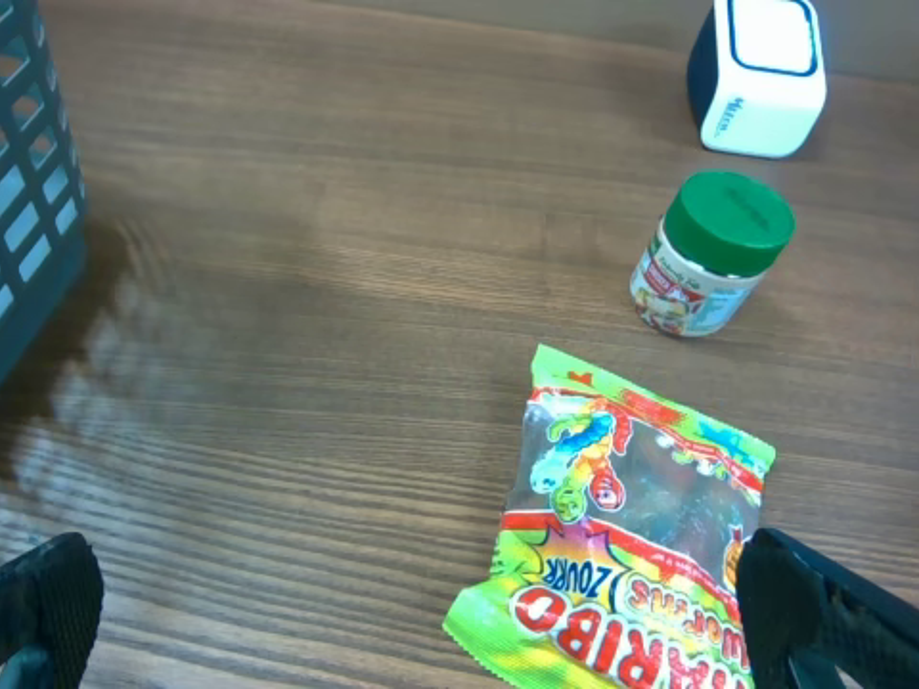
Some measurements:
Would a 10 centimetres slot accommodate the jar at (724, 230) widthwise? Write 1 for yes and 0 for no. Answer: 1
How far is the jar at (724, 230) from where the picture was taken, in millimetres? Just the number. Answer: 337
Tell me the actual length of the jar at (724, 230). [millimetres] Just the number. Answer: 102
